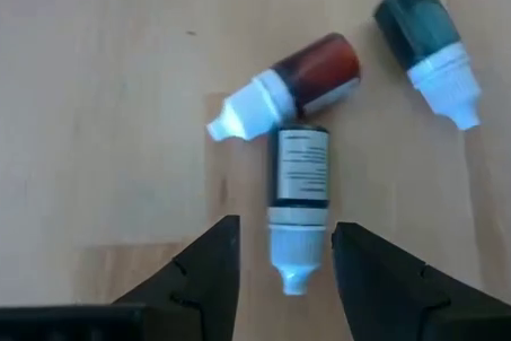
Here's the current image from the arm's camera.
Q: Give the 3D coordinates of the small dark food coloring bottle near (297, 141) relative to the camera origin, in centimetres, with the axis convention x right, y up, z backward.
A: (1.1, 0.8, -10.2)
